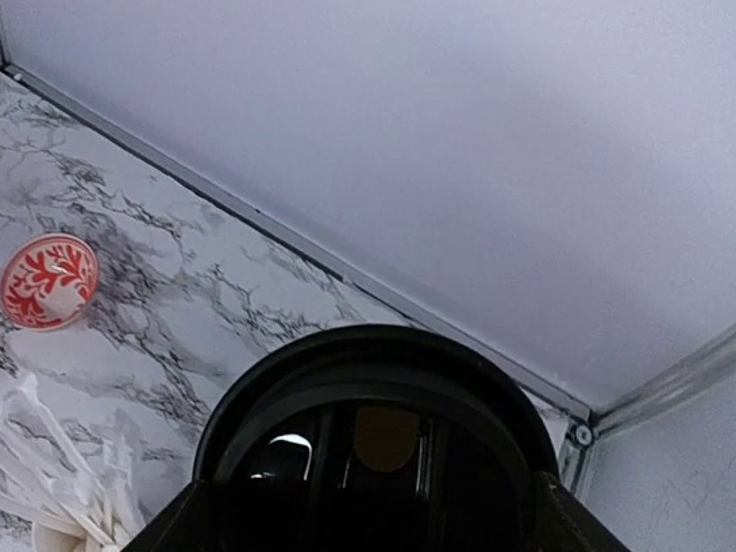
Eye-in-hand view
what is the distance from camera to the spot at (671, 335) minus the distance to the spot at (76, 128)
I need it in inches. -6.1 inches
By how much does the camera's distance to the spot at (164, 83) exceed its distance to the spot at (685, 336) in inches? 4.1 inches
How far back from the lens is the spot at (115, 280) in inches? 18.7 inches
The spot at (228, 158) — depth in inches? 22.1 inches
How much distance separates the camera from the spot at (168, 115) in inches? 21.9 inches
